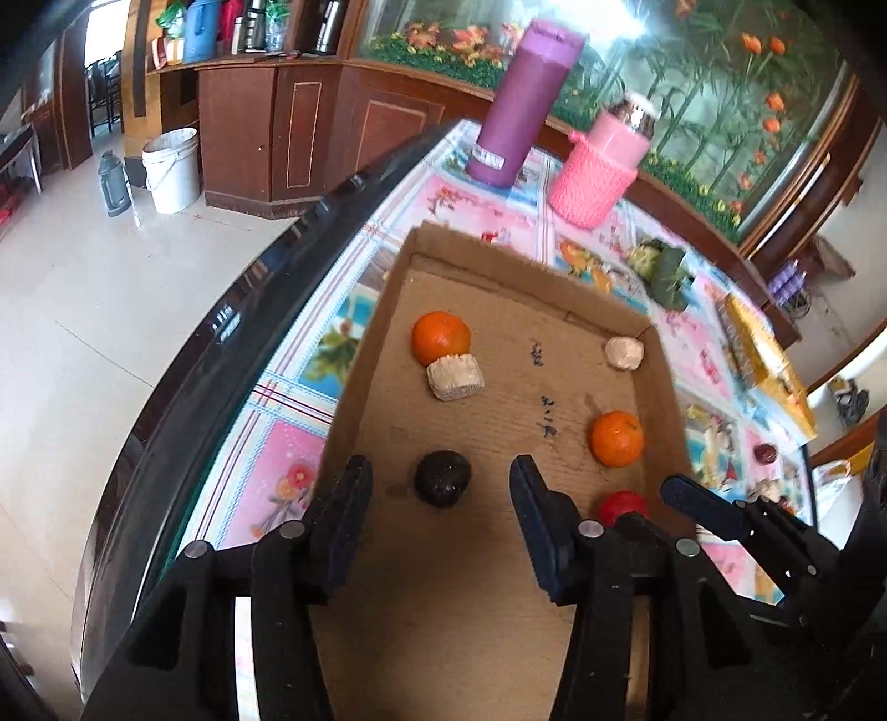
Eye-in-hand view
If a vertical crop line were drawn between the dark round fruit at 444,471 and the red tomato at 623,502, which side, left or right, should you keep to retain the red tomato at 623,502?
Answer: right
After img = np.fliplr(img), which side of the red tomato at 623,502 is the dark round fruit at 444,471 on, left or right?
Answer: right
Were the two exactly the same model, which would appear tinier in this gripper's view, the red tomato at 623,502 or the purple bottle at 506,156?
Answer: the purple bottle
